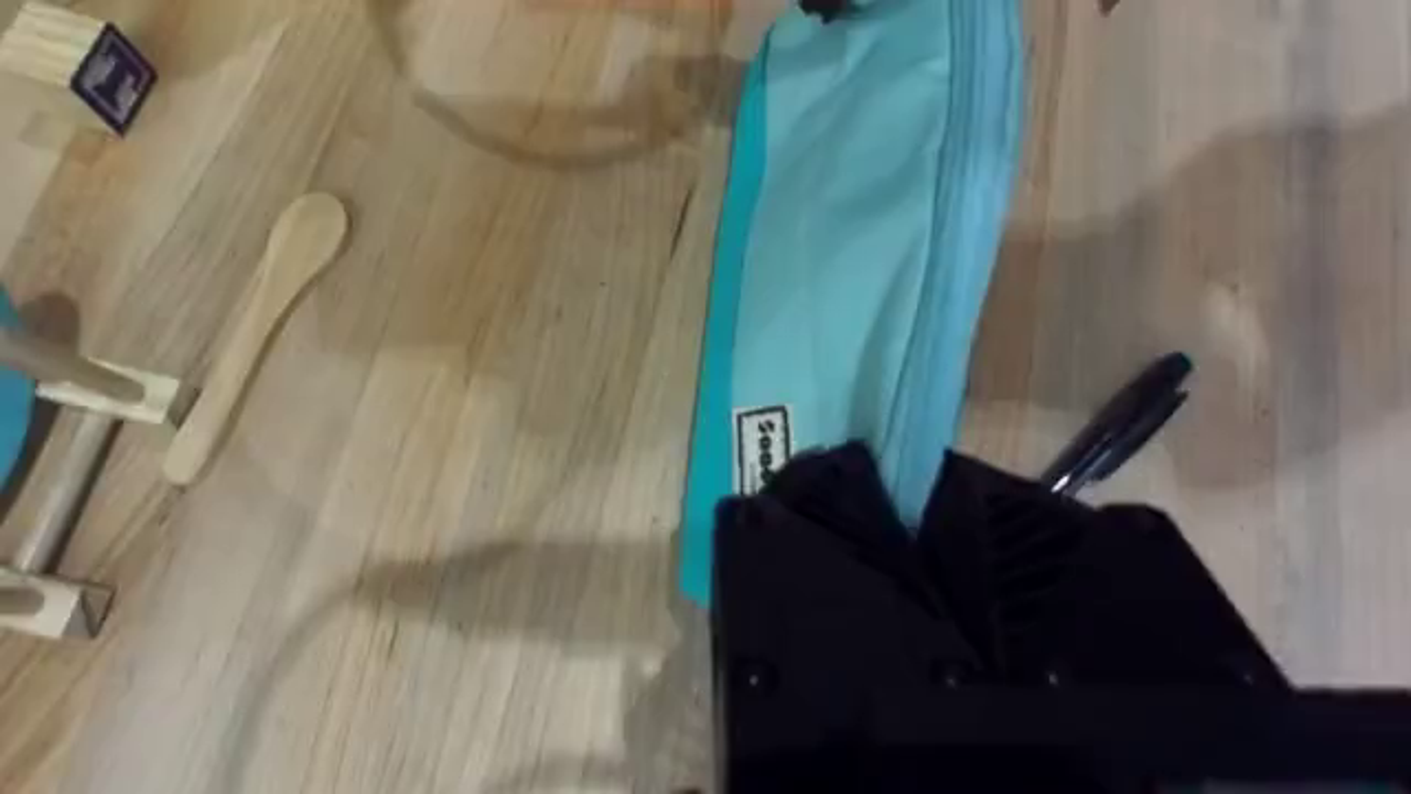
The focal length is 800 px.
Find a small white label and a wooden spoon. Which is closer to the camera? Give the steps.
Small white label: pixel (761, 422), depth ≈ 22.8 cm
Wooden spoon: pixel (305, 239), depth ≈ 28.9 cm
Depths: 22.8 < 28.9
Answer: small white label
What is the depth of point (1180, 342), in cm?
29.7
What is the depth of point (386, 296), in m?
0.288
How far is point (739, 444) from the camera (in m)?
0.235
